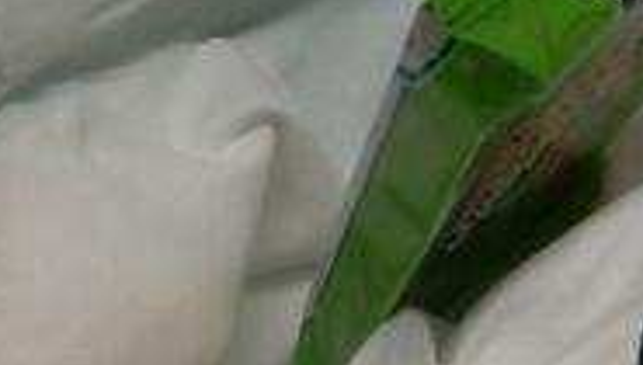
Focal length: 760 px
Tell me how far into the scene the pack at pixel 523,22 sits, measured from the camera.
8.8cm
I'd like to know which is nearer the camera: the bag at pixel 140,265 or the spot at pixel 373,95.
the bag at pixel 140,265
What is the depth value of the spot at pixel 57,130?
16.3cm
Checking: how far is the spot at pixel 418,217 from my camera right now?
11.9cm
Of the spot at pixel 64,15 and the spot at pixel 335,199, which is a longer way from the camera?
the spot at pixel 335,199
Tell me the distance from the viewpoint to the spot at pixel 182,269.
15.6cm
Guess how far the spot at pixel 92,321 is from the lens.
14.2cm
